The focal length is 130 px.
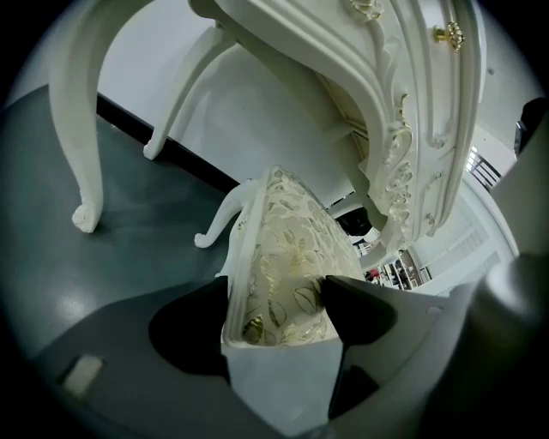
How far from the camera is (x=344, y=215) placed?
1.060 meters

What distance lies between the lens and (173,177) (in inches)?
19.87

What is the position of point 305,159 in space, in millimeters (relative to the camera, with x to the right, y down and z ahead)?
(143, -278, 586)

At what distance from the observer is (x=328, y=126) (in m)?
0.362

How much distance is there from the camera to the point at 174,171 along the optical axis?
518 mm

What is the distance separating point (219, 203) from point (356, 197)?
767 mm

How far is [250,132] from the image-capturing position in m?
0.480

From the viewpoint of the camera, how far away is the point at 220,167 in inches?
23.57

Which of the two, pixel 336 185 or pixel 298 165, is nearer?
pixel 298 165

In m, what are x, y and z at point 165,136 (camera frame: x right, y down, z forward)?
(-0.440, -0.325, 0.377)

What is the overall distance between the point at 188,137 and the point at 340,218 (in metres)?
1.177

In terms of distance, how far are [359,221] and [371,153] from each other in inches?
44.13

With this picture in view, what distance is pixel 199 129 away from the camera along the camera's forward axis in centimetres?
44.4

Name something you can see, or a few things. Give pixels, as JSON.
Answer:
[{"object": "stool", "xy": [287, 249]}]

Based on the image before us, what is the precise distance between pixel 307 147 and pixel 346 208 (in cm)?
44.0

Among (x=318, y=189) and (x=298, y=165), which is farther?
(x=318, y=189)

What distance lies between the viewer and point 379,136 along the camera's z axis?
0.380 ft
